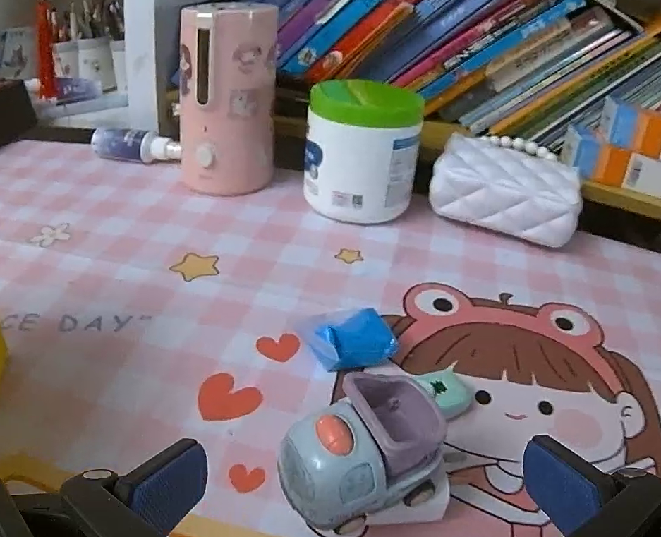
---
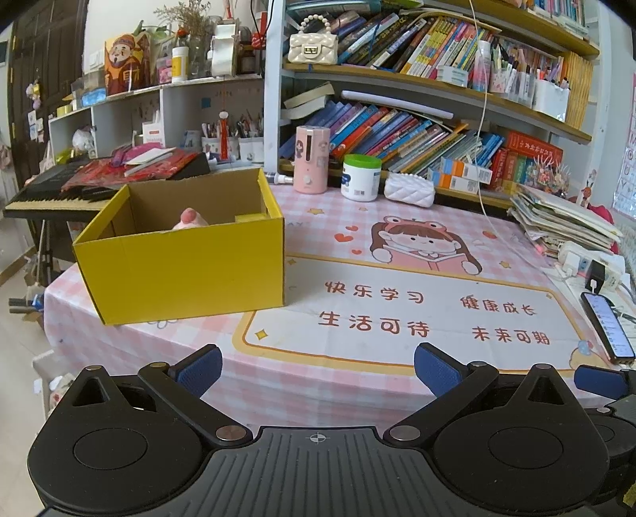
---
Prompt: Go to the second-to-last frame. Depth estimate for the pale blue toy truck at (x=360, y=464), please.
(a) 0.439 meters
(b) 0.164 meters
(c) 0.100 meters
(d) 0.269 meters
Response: b

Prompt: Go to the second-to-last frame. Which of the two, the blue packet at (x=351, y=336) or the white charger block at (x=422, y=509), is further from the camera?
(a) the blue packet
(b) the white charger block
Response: a

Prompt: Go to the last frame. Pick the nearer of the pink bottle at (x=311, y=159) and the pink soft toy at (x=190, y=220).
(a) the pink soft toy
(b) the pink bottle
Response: a

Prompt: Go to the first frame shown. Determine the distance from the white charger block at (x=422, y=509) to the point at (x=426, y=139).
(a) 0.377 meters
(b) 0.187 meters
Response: a

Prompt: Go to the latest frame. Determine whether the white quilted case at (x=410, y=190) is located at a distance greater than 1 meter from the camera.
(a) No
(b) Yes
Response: a

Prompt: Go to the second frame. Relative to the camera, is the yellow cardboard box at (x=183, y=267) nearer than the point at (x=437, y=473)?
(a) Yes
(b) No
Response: b

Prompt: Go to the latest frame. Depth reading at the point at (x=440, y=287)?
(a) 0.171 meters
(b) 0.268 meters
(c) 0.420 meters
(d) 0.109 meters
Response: c

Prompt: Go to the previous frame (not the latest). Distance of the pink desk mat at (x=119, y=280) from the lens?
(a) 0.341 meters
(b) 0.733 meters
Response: a

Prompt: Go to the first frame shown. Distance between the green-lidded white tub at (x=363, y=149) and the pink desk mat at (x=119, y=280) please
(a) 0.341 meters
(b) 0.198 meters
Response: b

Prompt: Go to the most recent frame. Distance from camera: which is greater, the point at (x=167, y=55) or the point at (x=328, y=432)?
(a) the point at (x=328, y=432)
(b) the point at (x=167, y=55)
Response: b

